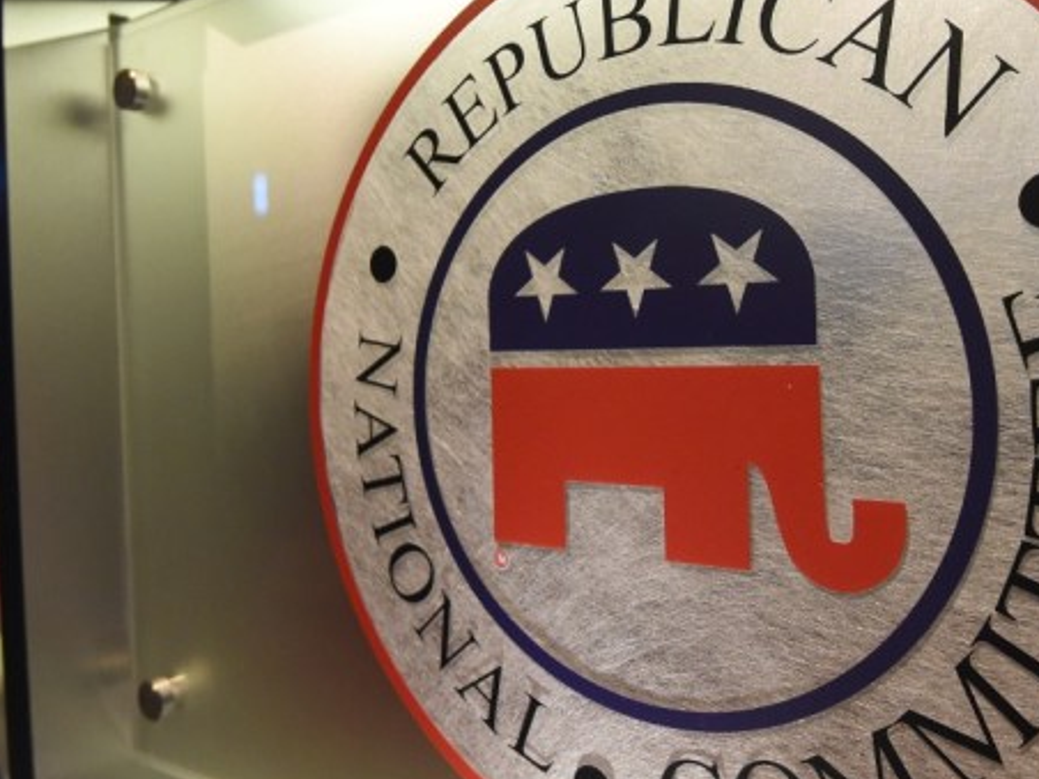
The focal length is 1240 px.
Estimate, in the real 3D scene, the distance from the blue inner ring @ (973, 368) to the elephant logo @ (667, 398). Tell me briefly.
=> About 0.117m, straight-line.
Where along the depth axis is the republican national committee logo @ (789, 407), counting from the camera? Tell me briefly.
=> Estimated at 0.444m.
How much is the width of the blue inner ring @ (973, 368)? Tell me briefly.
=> Around 0.215m across.
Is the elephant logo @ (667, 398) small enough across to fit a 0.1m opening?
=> no
